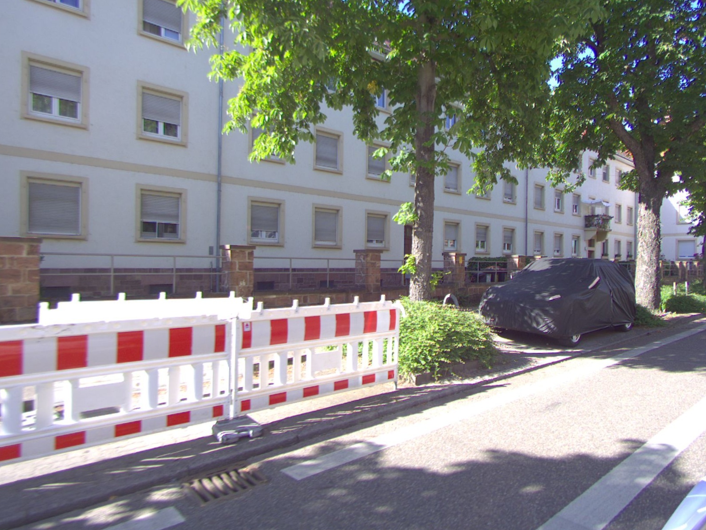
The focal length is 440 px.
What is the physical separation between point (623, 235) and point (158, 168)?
123 feet

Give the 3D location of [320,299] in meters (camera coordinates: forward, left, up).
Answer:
(10.33, 0.75, -0.78)

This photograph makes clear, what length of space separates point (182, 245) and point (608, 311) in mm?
12076

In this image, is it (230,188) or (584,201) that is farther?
(584,201)

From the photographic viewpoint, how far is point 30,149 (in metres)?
11.8

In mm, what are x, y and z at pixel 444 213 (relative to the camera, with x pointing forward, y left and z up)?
(22299, -4682, 2507)

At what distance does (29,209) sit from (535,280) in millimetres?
12848

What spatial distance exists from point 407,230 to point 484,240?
18.8 feet

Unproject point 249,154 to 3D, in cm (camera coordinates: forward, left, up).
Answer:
(739, 173, 178)

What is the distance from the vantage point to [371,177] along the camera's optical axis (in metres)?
19.1

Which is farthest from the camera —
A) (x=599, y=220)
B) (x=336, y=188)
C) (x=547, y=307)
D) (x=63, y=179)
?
(x=599, y=220)

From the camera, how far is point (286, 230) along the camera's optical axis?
16.6 meters

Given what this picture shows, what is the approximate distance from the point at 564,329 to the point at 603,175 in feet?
105

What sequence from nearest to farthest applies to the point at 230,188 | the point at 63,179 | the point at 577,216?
1. the point at 63,179
2. the point at 230,188
3. the point at 577,216

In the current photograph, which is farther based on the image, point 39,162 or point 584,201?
point 584,201

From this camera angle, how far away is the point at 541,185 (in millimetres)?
28609

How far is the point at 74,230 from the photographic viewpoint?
1253 centimetres

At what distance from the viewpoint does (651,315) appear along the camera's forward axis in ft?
36.0

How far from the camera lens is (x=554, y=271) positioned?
921 centimetres

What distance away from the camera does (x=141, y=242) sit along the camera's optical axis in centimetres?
1349

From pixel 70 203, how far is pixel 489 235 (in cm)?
2006

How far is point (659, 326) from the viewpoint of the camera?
10525 mm

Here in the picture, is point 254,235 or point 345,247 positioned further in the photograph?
point 345,247
